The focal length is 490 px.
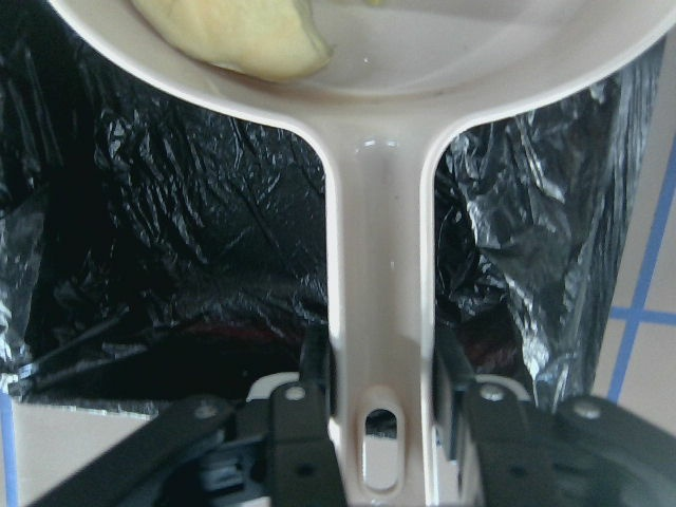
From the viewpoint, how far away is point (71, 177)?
0.31m

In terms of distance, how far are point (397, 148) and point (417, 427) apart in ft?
0.28

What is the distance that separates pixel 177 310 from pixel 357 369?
0.21 metres

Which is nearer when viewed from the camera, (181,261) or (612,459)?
(612,459)

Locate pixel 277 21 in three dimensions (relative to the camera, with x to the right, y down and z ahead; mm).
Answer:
(-22, -78, 165)

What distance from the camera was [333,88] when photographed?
0.18 meters

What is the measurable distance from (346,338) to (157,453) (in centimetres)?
6.5

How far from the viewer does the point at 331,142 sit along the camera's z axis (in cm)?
14.5

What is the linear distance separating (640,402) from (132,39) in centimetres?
41.5

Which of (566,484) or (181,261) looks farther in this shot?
(181,261)

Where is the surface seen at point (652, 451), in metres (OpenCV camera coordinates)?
(0.062, 0.040, 0.097)

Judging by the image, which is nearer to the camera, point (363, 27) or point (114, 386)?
point (363, 27)

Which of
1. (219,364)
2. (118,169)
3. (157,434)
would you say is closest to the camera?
(157,434)

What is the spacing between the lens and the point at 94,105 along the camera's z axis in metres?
0.30

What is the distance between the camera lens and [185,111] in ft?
1.00

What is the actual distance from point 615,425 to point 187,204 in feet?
0.90

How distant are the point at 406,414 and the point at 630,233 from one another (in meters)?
0.28

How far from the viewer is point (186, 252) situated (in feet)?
1.06

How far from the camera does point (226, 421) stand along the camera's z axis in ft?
0.34

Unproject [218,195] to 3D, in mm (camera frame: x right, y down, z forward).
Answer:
(-81, -36, 316)

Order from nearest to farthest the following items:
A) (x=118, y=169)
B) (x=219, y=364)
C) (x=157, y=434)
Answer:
(x=157, y=434) < (x=118, y=169) < (x=219, y=364)

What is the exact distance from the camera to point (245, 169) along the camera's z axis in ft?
1.03

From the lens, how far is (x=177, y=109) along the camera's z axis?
30.4cm
